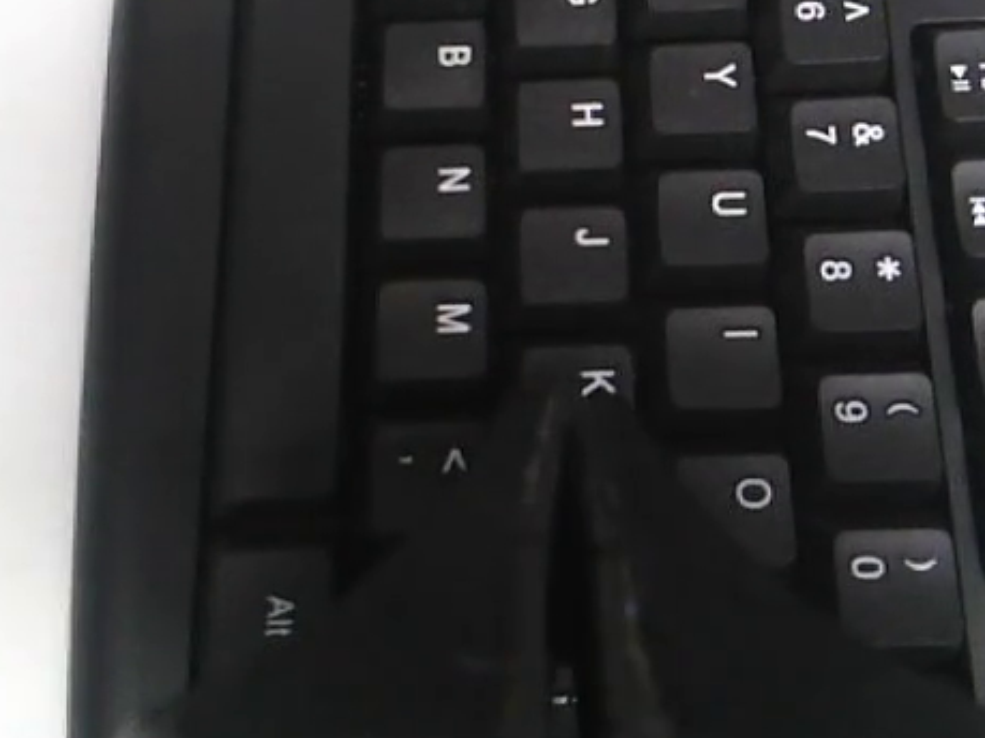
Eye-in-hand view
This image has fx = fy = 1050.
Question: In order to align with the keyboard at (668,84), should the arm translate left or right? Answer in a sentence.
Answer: From the hand's current position, the keyboard at (668,84) is to the right.

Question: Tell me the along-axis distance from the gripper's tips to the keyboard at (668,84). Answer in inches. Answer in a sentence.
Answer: Counting only the direction the gripper points, the keyboard at (668,84) is ahead of the jaw tips by 1.8 inches.

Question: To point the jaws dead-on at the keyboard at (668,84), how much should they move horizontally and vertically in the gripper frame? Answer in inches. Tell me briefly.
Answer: Go 0.6 inches to the right and 1.6 inches up.

